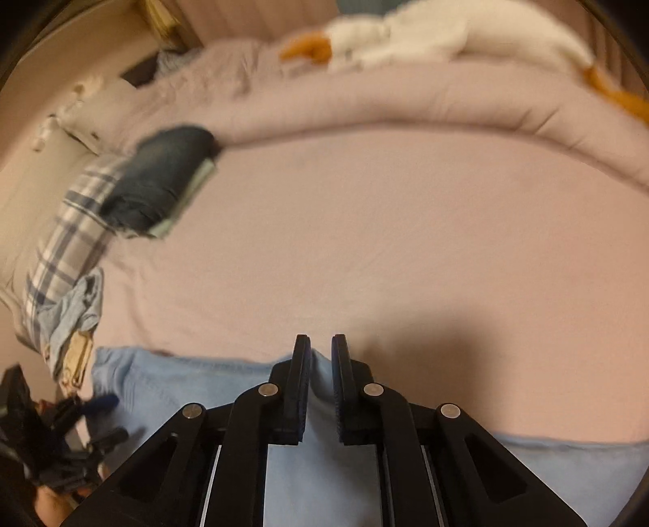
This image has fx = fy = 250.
[INFO] farther from viewpoint the surface at column 513, row 419 vs the surface at column 252, row 232: The surface at column 252, row 232
[INFO] measured depth of the surface at column 522, row 274: 153 millimetres
[INFO] the surface at column 513, row 419 ↔ the surface at column 352, row 93 distance: 356 millimetres
[INFO] camera depth of the surface at column 383, row 172: 252 millimetres
[INFO] 3D dist the surface at column 263, row 328 to the surface at column 252, row 232: 113 millimetres
[INFO] the surface at column 263, row 328 camera depth: 209 millimetres
[INFO] farthest of the surface at column 352, row 93 and the surface at column 503, row 389: The surface at column 352, row 93
